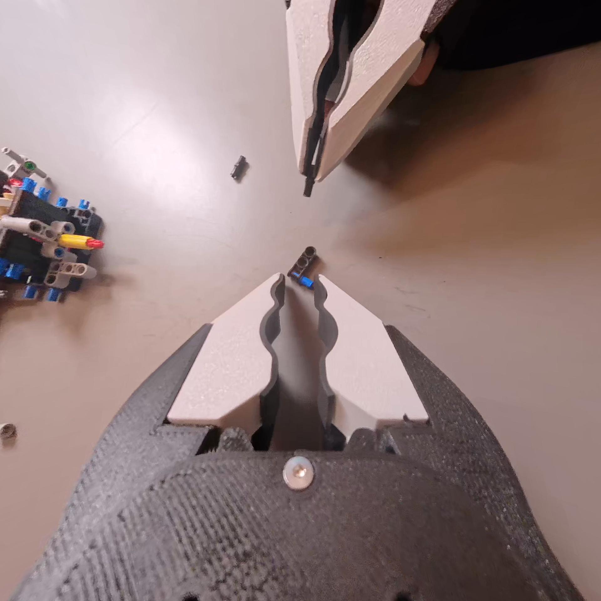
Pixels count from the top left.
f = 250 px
Query: Estimate depth: the short black connector at (304, 264).
Result: 0.158 m
Query: How far from the camera would you say pixel (403, 8) is?
Result: 0.097 m
Query: How distant is the small black pin at (307, 190) from the short black connector at (304, 264)?
Result: 0.042 m
Query: Who's farther from the camera here, the small black pin at (307, 190) or pixel (525, 102)?
Result: pixel (525, 102)
Query: Can you tell how far pixel (118, 112) is from the camera?
Result: 0.197 m
Query: I want to know how far pixel (524, 365) is from the camera.
Result: 0.138 m
